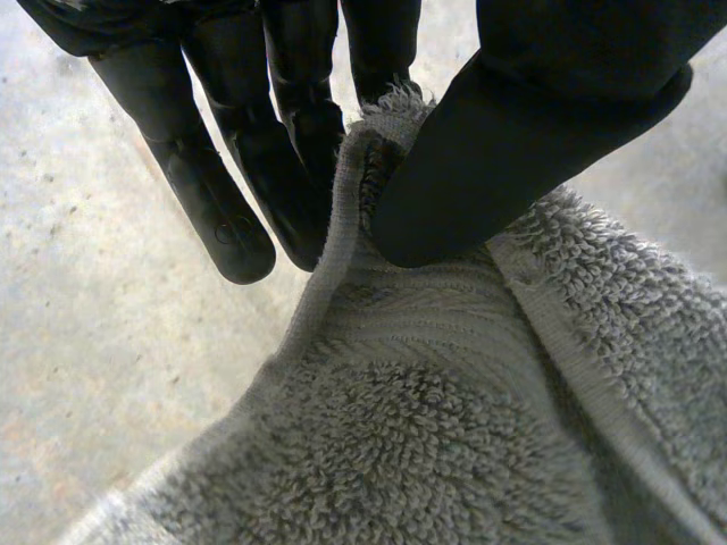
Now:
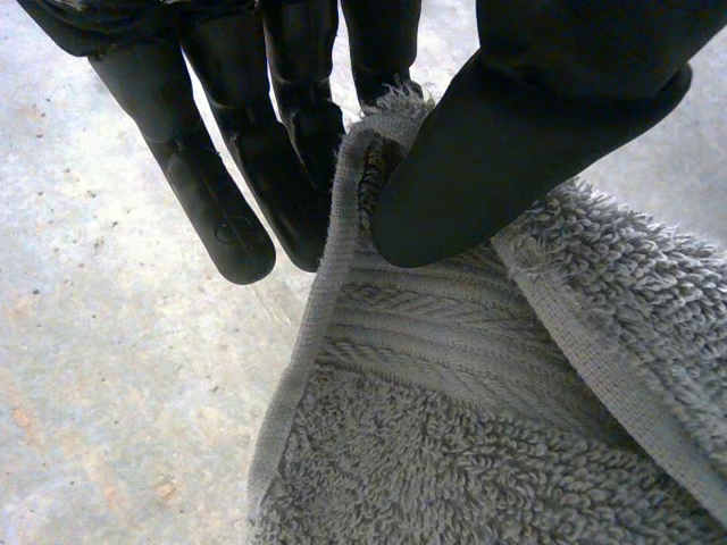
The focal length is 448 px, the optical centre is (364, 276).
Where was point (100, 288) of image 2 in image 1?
[55, 276]
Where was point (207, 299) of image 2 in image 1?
[169, 288]
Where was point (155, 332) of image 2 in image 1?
[113, 321]
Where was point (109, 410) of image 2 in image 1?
[61, 401]
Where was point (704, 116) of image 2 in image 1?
[676, 118]
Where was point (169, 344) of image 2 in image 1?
[128, 334]
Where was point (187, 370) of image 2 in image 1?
[147, 361]
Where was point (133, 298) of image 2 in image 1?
[90, 286]
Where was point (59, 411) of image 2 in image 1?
[6, 403]
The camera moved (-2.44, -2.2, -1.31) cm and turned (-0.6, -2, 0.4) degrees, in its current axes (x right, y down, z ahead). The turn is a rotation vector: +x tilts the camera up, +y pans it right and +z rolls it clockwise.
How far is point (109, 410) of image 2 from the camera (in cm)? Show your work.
Same point in image 1: (61, 401)
Lens distortion: small
Corrected for the turn = (61, 401) rotated by (0.6, 2, -0.4) degrees = (85, 395)
Parallax in x = 85 - 109 = -24 px
Pixels from centre = 85 - 364 = -279 px
Depth = (focal length * move right - pixels from centre * move ahead) / parallax = (448 * (-2.44) - (-279) * (-1.31)) / (-24) = (-1093.12 - 365.49) / (-24) = -1458.61 / (-24) = 60.8 cm
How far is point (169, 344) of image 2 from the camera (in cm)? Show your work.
Same point in image 1: (128, 334)
Lens distortion: small
Corrected for the turn = (128, 334) rotated by (0.6, 2, -0.4) degrees = (148, 330)
Parallax in x = 148 - 169 = -21 px
Pixels from centre = 148 - 364 = -216 px
Depth = (focal length * move right - pixels from centre * move ahead) / parallax = (448 * (-2.44) - (-216) * (-1.31)) / (-21) = (-1093.12 - 282.96) / (-21) = -1376.08 / (-21) = 65.5 cm
